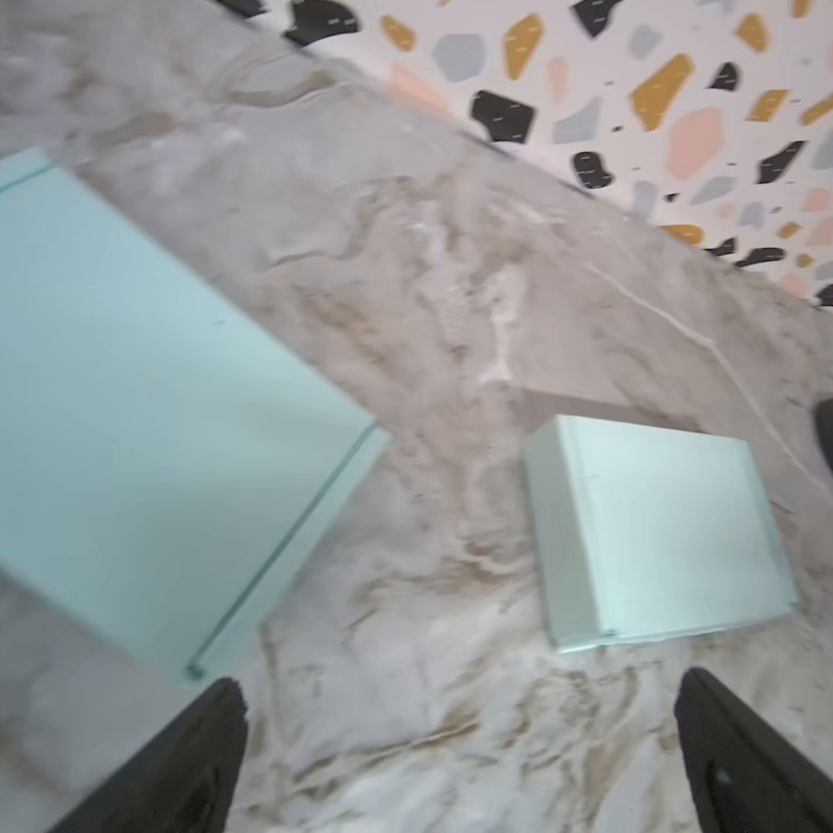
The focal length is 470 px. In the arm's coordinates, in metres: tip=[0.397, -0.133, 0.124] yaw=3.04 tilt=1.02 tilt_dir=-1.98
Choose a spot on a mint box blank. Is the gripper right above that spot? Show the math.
Mint box blank: at (659, 550)
Where the gripper would land: (324, 705)
Gap right in the image ~ 0.152 m
Gap up in the image ~ 0.064 m
Image right, in the arm's axes = (cos(yaw), sin(yaw)) = (cos(3.04), sin(3.04)) = (-0.995, 0.101)
Image up, in the arm's axes = (-sin(yaw), cos(yaw)) = (-0.101, -0.995)
Move = gap right * image right + gap up * image up = 0.152 * (-0.995, 0.101) + 0.064 * (-0.101, -0.995) = (-0.158, -0.048) m
New position = tip + move = (0.397, -0.133) + (-0.158, -0.048) = (0.239, -0.181) m
Distance to move = sqrt((-0.158)**2 + (-0.048)**2) = 0.165 m
Lined up (within 0.02 m)? 0.165 >= 0.02, so no
